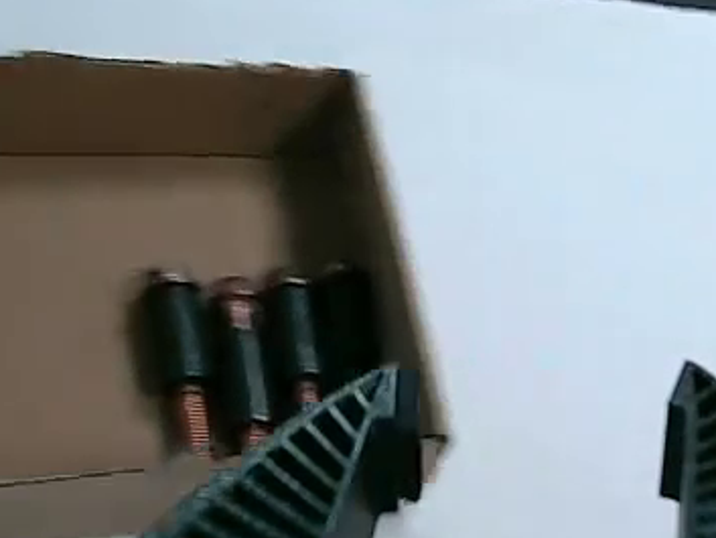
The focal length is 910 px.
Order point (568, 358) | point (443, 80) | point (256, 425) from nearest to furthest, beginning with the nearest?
point (256, 425), point (568, 358), point (443, 80)

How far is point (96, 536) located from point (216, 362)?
6.5 cm

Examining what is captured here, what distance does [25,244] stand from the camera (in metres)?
0.36

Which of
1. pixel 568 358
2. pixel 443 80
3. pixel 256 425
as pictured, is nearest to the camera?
pixel 256 425

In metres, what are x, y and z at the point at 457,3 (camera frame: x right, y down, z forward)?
(0.053, -0.144, 0.487)

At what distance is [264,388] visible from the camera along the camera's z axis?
0.32 meters

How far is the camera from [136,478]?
0.27 m

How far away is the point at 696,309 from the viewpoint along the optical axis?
0.40 m

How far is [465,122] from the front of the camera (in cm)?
43.6

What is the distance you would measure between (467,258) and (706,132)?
0.17 m

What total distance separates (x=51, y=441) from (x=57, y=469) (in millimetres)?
10

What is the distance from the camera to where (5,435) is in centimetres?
31.1

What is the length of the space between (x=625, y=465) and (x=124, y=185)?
0.736ft

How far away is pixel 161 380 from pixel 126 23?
0.18 m

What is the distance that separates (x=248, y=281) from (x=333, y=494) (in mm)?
248

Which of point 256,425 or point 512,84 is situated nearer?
point 256,425

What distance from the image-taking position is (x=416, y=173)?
41.2 centimetres

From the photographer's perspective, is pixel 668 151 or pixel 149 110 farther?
pixel 668 151

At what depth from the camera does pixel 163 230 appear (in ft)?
1.20

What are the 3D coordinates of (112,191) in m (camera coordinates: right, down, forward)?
(-0.095, -0.030, 0.372)

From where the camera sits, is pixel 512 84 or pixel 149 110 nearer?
pixel 149 110

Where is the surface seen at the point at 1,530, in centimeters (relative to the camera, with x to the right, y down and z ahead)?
(-10.4, 7.7, 28.8)

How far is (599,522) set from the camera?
33.0cm
